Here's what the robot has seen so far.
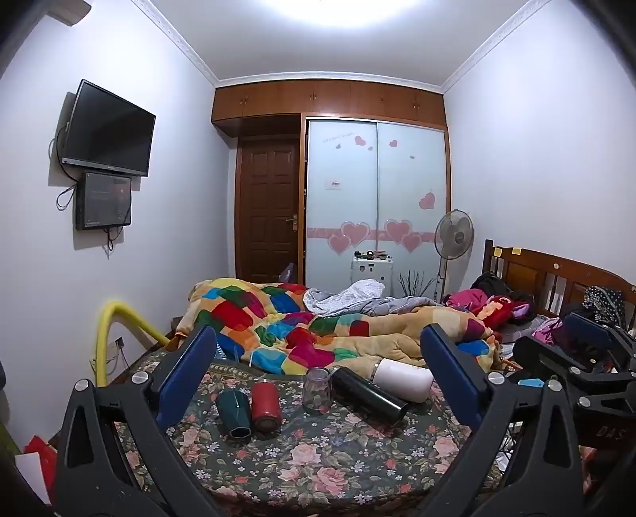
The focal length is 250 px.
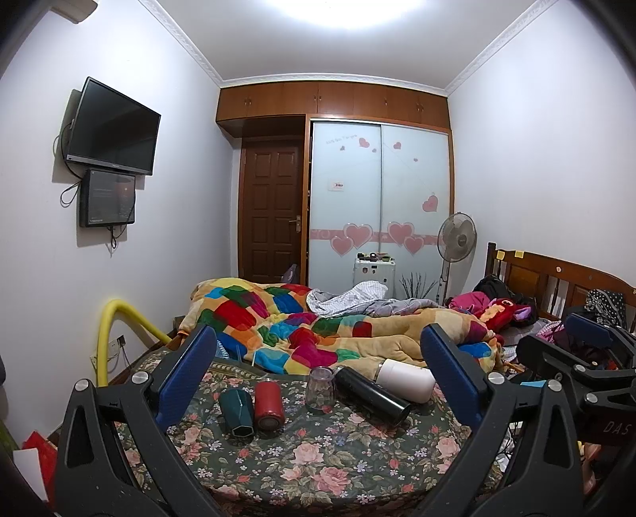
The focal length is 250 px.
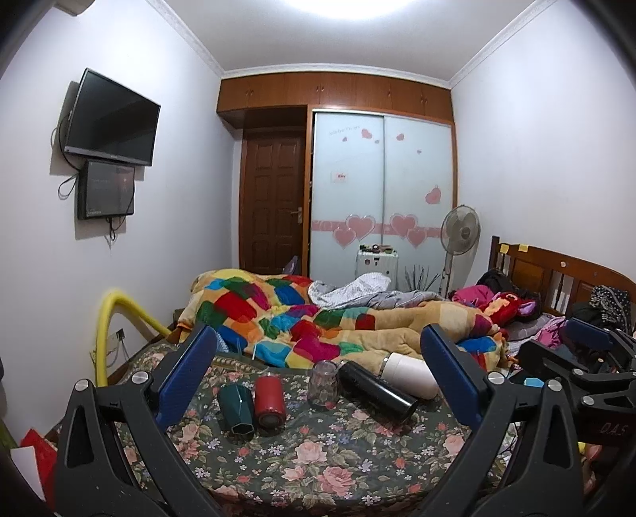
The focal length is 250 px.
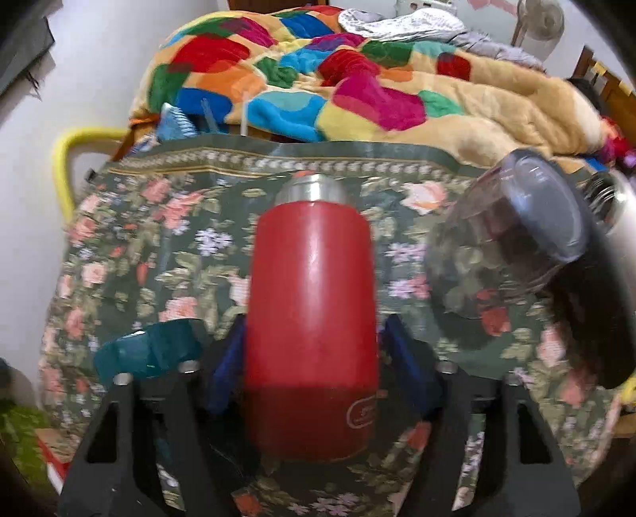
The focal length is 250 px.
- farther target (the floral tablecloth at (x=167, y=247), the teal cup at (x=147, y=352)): the floral tablecloth
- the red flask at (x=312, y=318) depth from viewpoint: 0.09 metres
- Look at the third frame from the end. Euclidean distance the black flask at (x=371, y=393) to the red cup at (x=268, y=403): 0.22 metres
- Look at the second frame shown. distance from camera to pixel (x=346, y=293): 1.36 metres
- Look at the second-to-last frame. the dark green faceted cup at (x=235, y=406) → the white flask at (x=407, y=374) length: 0.36 metres
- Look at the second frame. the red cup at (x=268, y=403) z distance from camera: 0.42 metres
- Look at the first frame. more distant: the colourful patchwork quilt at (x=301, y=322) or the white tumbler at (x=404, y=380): the colourful patchwork quilt
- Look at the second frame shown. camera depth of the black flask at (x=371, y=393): 0.45 metres
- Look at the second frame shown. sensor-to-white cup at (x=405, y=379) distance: 0.47 metres
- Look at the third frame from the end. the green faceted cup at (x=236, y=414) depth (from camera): 0.38 metres
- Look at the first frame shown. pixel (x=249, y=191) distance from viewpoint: 2.99 metres
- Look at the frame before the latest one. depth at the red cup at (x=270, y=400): 0.41 metres
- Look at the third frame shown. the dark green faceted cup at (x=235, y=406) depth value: 0.37 metres
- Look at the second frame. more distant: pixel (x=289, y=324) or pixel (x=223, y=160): pixel (x=223, y=160)
